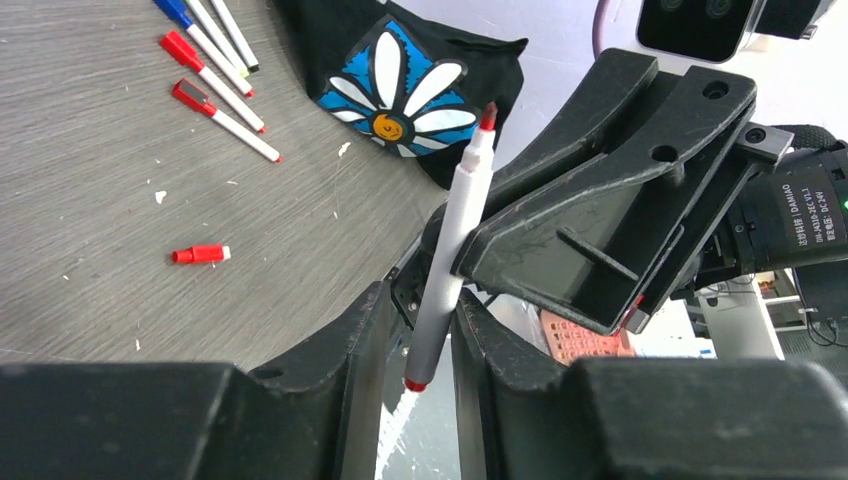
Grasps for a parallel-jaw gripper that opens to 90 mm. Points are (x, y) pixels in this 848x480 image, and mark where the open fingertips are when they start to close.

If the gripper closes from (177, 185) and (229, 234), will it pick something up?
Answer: No

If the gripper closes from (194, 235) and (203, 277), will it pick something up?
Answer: Yes

